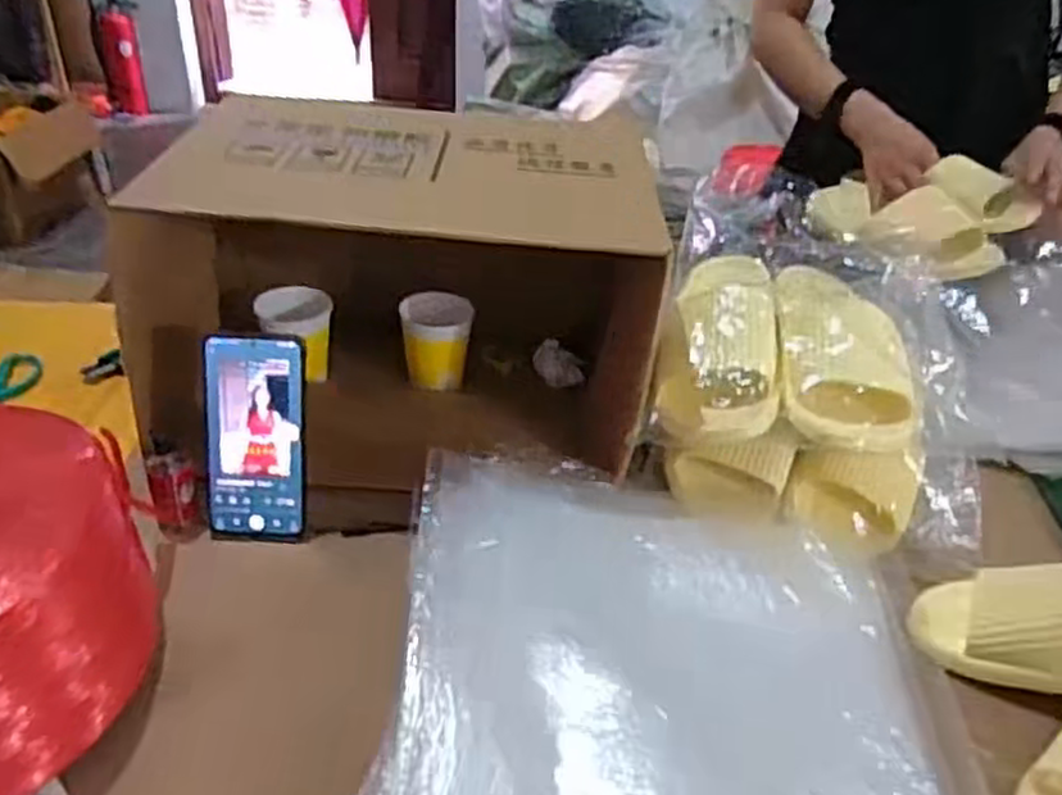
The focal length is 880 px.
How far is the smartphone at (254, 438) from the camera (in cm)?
66.5
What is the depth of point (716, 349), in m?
0.712
